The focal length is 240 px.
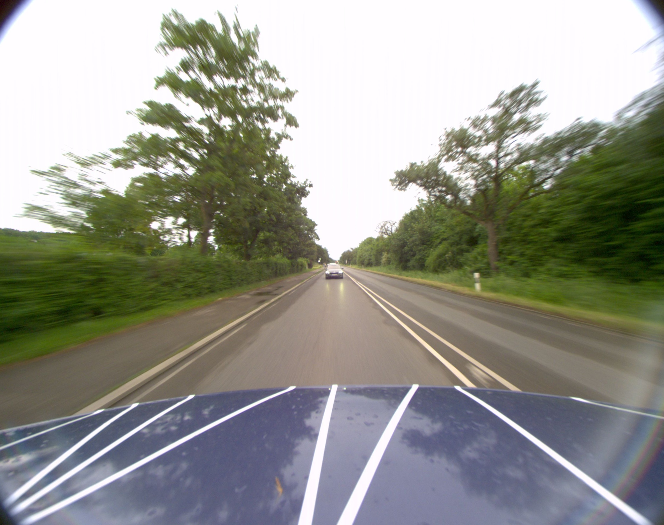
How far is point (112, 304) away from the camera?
6.89 metres

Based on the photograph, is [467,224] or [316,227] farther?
[316,227]

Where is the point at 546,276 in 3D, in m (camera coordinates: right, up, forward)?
(10.43, -0.69, 11.45)

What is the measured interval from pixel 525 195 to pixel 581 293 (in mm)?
8359

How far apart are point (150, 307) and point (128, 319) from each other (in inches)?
44.0

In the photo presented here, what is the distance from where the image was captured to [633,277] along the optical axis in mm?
8854

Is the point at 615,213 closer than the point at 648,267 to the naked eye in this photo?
Yes

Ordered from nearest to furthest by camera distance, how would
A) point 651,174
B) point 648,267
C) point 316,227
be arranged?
point 651,174 < point 648,267 < point 316,227

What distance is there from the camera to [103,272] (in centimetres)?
645

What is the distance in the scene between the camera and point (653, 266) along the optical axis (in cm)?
879

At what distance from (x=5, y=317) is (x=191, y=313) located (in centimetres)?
371

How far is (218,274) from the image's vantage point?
1303cm

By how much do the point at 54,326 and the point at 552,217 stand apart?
19.6 metres

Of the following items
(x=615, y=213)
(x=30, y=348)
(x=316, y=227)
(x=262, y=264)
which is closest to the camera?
(x=30, y=348)

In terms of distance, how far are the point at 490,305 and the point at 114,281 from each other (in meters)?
12.7

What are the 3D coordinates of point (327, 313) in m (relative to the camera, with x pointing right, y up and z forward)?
(-0.13, -1.70, 7.94)

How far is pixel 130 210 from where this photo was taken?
7828mm

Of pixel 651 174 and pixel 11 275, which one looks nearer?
pixel 11 275

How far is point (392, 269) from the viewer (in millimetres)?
39363

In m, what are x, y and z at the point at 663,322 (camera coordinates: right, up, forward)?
(8.46, -1.52, 5.94)

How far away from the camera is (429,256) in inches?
1005

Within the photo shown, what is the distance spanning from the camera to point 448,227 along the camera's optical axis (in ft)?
76.1

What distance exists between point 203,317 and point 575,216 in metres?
14.6
